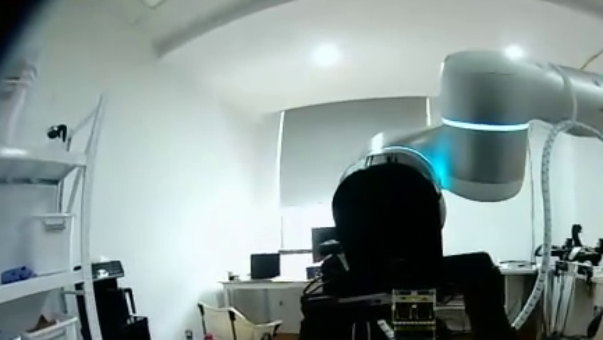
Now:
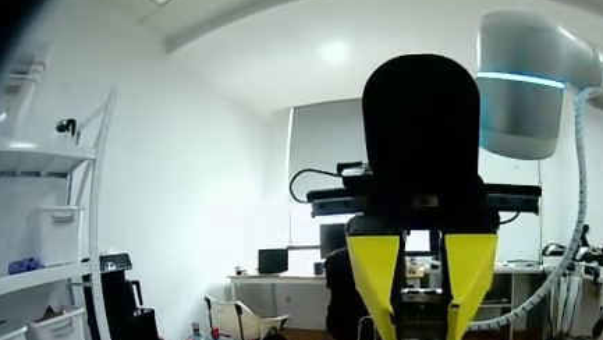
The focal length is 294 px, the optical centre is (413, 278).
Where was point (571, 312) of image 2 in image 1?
[565, 312]
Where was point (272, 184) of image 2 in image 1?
[263, 188]
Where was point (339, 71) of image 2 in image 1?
[331, 73]
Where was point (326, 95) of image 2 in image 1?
[317, 98]
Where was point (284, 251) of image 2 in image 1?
[276, 256]
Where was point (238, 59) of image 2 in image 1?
[229, 62]
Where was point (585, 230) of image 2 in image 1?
[577, 230]
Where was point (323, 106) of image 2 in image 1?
[314, 109]
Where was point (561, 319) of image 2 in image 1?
[555, 319]
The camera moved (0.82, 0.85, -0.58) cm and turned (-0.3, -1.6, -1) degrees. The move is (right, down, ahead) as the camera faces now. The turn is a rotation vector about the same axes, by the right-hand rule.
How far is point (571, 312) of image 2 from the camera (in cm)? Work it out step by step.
Same point in image 1: (565, 312)
Lens distortion: too large to triangulate
Estimated depth ~ 219.8 cm
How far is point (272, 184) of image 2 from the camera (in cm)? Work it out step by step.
Same point in image 1: (263, 188)
Lens distortion: too large to triangulate
Estimated depth ~ 287.2 cm
